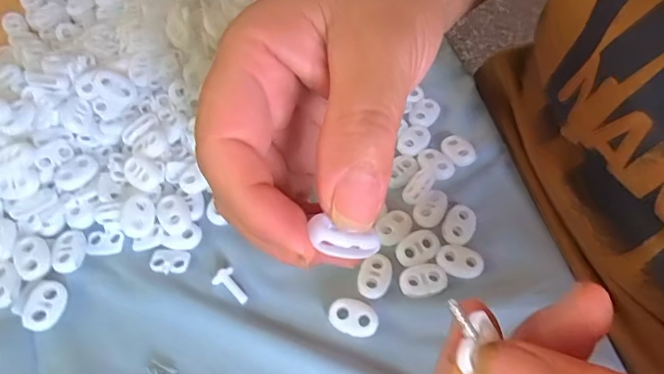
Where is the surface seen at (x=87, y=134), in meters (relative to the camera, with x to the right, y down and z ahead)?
(-0.134, -0.029, 0.250)

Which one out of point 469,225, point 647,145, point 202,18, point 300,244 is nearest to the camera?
point 300,244

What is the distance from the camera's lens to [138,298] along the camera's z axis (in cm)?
21.3

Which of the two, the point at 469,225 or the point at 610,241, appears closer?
the point at 610,241

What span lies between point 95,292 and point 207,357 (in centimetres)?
6.5

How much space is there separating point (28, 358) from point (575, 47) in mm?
279

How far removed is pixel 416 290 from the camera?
21.3 centimetres

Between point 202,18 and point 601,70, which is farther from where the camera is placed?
point 202,18

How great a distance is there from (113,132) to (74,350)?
11.3cm

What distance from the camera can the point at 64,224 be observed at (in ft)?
0.77

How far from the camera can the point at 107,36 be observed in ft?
0.94

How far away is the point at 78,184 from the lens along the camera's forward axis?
0.24 meters

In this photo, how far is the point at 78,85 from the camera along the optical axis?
0.830 feet

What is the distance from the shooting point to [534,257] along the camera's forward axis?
8.98 inches

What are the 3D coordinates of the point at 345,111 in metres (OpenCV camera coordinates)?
(0.004, -0.021, 0.127)

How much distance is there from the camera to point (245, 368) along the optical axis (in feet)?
0.65

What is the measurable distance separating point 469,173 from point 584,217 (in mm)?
59

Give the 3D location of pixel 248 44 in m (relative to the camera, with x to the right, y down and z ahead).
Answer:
(-0.025, -0.042, 0.134)

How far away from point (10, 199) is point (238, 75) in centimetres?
17.1

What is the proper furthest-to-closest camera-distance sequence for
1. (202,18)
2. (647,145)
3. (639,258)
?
(202,18)
(639,258)
(647,145)

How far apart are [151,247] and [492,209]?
6.90 inches

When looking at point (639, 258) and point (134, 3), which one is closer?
point (639, 258)

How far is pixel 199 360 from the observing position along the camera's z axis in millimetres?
200
